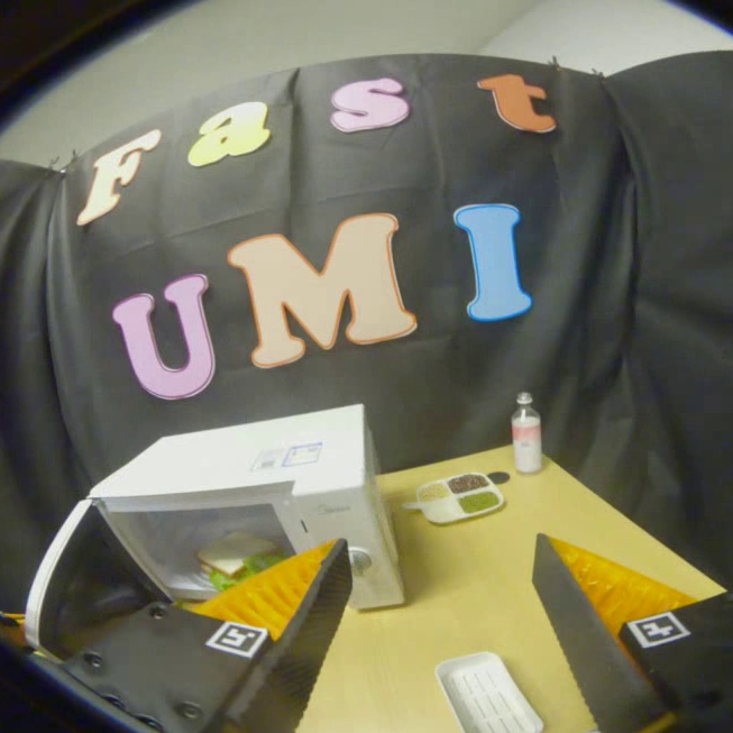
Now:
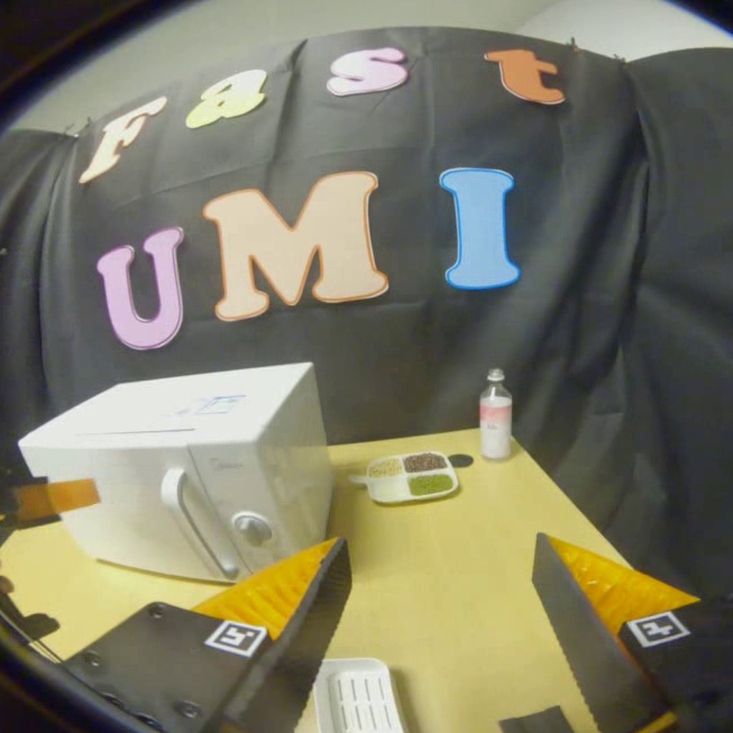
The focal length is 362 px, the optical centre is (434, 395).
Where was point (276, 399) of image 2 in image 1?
[357, 444]
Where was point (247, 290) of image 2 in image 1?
[282, 337]
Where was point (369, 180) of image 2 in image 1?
[390, 221]
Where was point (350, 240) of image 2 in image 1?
[378, 283]
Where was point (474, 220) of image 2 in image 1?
[488, 255]
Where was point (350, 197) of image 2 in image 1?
[373, 239]
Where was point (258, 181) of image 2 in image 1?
[279, 225]
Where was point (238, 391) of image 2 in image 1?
[310, 439]
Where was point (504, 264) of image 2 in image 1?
[518, 294]
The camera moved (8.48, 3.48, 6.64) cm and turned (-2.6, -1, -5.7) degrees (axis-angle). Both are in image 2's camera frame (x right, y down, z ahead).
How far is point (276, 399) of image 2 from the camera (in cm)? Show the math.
Match in image 1: (357, 444)
Lens distortion: too large to triangulate
Depth by eye ≈ 39.2 cm
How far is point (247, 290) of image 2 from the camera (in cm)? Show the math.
Match in image 1: (282, 337)
Lens distortion: too large to triangulate
Depth by eye ≈ 62.6 cm
